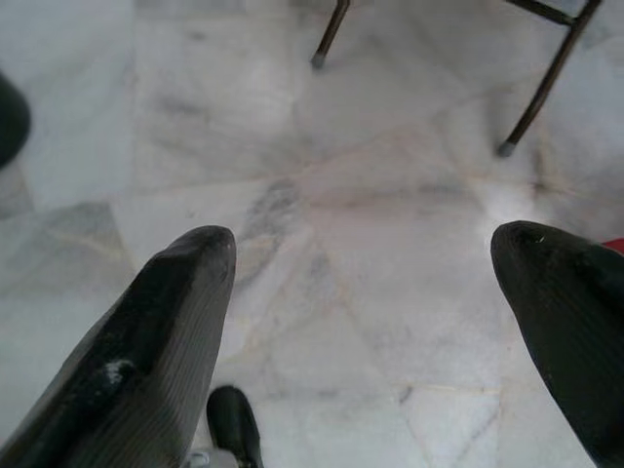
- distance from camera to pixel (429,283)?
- 71.1 centimetres
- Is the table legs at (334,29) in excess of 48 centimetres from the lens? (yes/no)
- yes
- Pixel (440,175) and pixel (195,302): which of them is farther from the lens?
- pixel (440,175)
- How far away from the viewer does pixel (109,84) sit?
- 82.4 centimetres
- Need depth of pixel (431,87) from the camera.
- 84.6 centimetres
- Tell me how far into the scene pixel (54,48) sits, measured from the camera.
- 84.8 centimetres
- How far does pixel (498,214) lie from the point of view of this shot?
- 76.1 centimetres
